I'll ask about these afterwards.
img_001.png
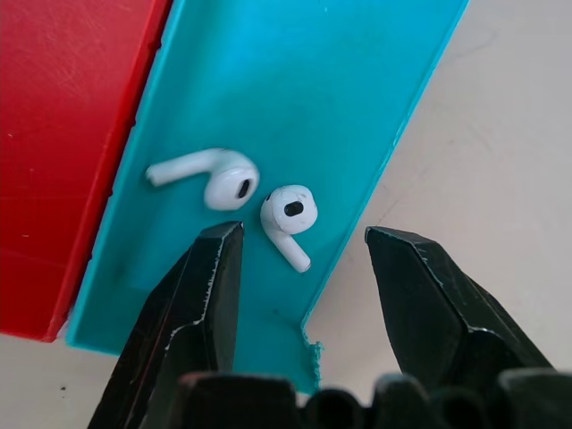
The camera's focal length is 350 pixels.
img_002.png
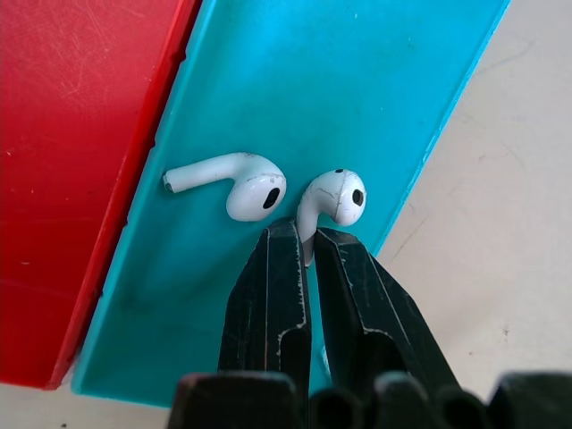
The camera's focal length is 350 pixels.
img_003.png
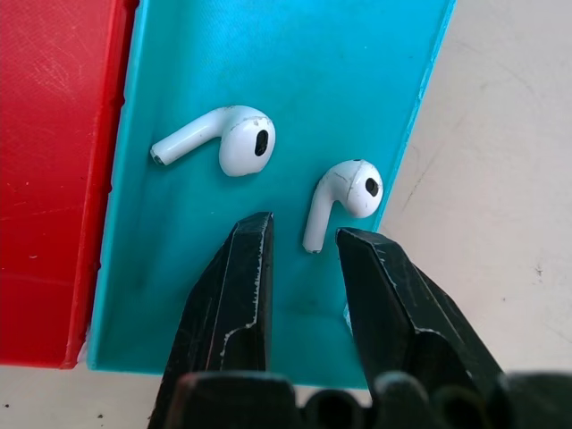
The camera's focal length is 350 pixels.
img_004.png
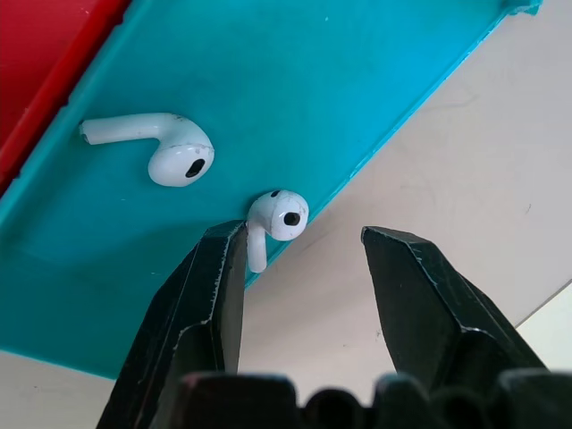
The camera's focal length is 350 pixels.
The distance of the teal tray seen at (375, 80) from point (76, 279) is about 10.3 cm.
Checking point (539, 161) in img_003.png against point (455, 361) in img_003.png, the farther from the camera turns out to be point (539, 161) in img_003.png.
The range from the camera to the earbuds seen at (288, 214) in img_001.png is 11.0 cm.
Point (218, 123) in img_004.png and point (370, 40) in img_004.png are 4.6 cm apart.
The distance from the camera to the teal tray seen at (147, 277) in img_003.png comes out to 9.6 cm.
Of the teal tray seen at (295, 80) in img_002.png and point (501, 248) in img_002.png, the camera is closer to the teal tray seen at (295, 80) in img_002.png.
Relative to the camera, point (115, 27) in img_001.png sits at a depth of 8.8 cm.
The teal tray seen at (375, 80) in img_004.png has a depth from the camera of 9.9 cm.
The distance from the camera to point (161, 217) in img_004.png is 10.2 cm.
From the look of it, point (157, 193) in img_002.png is 9.2 cm from the camera.
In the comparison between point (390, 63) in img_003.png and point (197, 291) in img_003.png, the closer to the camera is point (197, 291) in img_003.png.
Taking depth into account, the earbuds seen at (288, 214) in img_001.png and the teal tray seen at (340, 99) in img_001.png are 4.0 cm apart.
